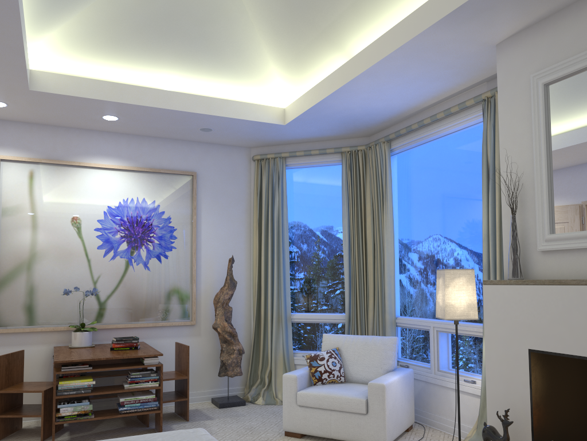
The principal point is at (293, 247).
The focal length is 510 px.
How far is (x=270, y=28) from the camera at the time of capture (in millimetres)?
3804

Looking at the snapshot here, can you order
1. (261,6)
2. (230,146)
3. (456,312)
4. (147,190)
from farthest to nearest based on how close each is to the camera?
(230,146) → (147,190) → (261,6) → (456,312)

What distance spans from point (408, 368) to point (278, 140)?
2.45m

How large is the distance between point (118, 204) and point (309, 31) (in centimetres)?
227

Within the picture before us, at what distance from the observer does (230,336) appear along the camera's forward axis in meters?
4.71

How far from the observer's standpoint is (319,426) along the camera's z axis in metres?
3.59

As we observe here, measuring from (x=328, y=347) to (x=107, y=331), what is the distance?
1979 mm

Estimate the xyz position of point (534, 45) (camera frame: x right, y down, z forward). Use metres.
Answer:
(1.29, -1.09, 2.72)

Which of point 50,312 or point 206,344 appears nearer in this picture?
point 50,312

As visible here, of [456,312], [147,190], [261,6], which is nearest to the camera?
[456,312]

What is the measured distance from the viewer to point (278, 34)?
3813 millimetres

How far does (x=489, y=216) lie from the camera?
11.0 ft

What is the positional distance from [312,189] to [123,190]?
1.79 m

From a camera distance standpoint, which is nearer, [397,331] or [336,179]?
[397,331]

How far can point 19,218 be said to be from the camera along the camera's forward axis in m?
4.25

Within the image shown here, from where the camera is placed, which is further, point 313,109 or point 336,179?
point 336,179

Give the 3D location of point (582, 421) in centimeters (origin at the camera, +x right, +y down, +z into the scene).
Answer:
(156, 93, 273)

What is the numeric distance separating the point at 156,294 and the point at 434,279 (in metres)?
2.48

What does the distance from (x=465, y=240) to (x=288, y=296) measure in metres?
1.86

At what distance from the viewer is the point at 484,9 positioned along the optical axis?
2.57 meters

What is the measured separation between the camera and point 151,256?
4693mm

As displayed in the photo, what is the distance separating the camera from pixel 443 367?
3876mm

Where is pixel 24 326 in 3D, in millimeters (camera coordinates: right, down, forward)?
(-2235, 652, 4216)
